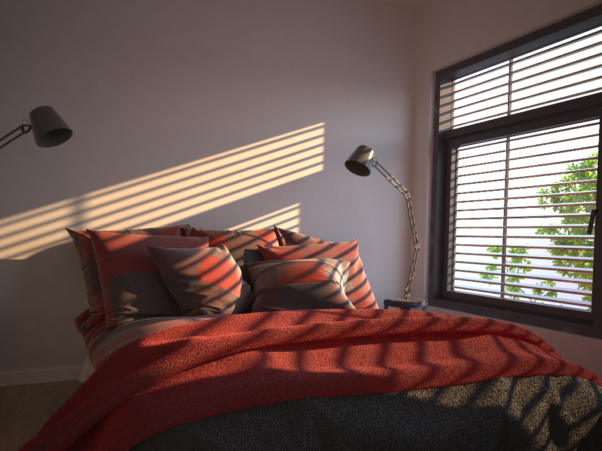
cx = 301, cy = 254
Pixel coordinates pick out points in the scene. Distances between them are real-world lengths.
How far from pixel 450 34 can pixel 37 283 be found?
3504mm

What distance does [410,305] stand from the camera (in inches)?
151

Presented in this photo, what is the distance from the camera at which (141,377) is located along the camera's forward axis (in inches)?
62.4

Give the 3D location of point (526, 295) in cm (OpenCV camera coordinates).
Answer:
(157, 29, 362)

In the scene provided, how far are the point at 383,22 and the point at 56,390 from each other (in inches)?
144

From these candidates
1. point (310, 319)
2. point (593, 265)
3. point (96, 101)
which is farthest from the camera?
point (96, 101)

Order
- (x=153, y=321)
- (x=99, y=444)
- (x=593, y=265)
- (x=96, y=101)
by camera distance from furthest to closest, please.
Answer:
(x=96, y=101)
(x=593, y=265)
(x=153, y=321)
(x=99, y=444)

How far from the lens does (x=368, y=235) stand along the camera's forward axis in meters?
4.31

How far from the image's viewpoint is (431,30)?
14.1 feet

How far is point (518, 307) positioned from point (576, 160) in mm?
1043

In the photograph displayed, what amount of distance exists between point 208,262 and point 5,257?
1.29m

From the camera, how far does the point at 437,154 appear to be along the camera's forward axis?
4285mm

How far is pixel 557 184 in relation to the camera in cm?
341

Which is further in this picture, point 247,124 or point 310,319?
point 247,124

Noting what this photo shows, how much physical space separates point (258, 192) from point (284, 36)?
1201 millimetres

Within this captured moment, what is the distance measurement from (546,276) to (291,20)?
8.56 ft

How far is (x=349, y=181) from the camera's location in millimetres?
4211

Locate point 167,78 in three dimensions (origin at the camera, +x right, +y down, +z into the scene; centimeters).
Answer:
(-91, -120, 355)

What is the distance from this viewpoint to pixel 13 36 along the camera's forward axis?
3.15m

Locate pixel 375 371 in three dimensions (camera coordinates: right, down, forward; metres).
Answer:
(0.25, 0.40, 1.76)

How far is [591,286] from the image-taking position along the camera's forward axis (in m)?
3.19

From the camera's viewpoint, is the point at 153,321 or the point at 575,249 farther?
the point at 575,249
